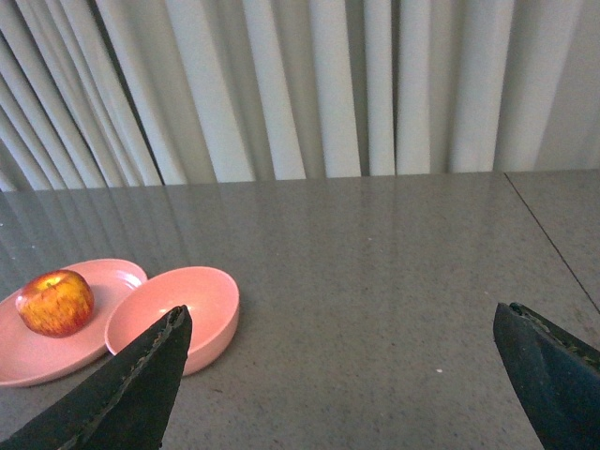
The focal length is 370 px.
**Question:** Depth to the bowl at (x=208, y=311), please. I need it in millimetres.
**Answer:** 424 millimetres

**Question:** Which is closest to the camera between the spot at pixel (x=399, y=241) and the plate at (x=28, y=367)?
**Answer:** the plate at (x=28, y=367)

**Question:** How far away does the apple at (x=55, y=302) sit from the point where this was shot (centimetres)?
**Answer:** 40 centimetres

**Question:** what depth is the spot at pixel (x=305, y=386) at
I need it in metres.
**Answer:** 0.35 metres

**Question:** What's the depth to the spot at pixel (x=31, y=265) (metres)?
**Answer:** 0.59 metres

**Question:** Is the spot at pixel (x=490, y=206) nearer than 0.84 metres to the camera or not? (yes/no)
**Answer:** yes

